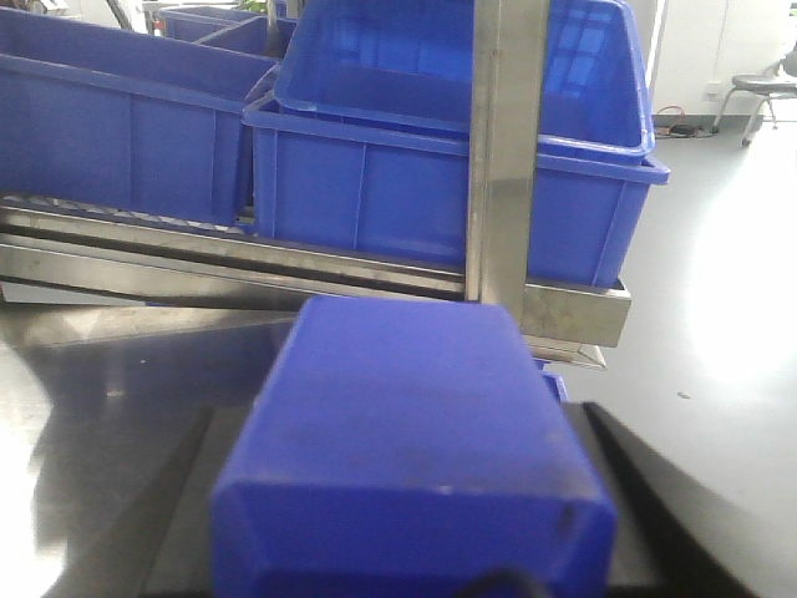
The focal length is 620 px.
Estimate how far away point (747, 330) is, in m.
2.008
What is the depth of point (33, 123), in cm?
73.7
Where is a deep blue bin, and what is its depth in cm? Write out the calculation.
Position in the image: (407, 460)
Edges: (234, 447), (580, 447)
Size in pixels = 580 - 234 = 346 px
Actual size ≈ 4.2 cm
Distance from the camera = focal length · actual size / size in pixels = 620 · 4.2 / 346 = 7.5 cm
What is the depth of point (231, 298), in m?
0.710
